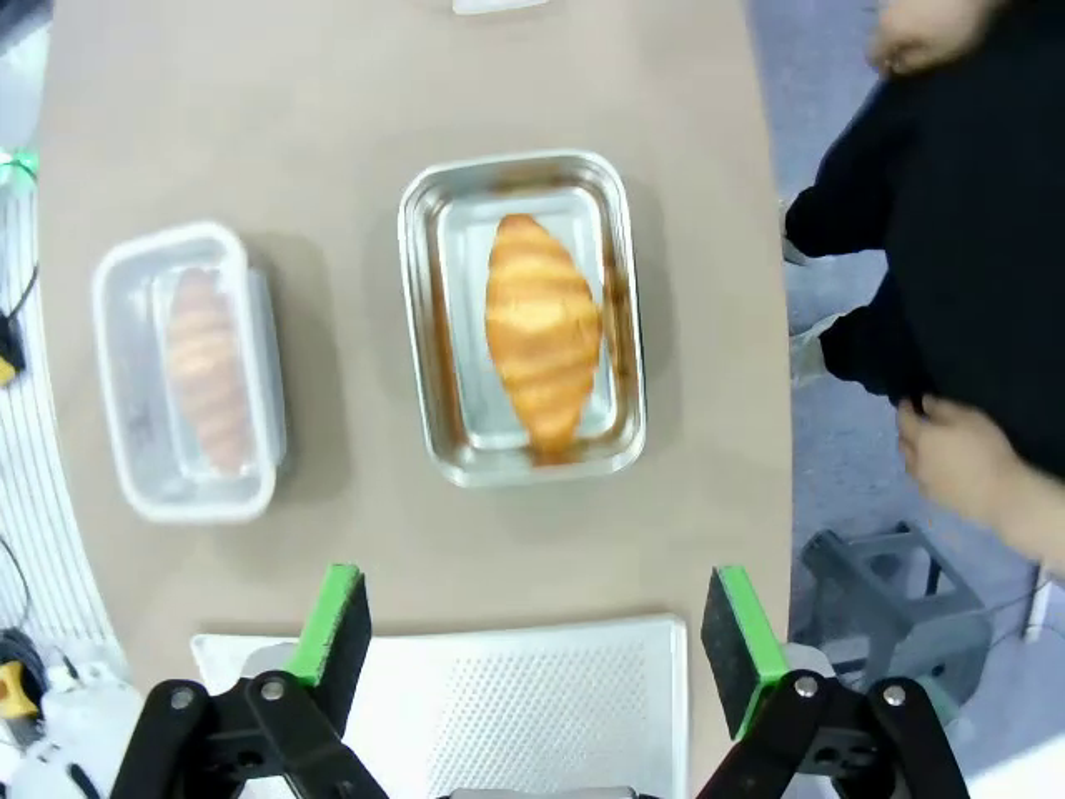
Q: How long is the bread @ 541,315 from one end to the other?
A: The actual length of the bread @ 541,315 is close to 13.5 centimetres.
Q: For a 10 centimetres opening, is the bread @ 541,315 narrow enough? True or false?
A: true
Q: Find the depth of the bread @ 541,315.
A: The distance from the camera to the bread @ 541,315 is 33.4 centimetres.
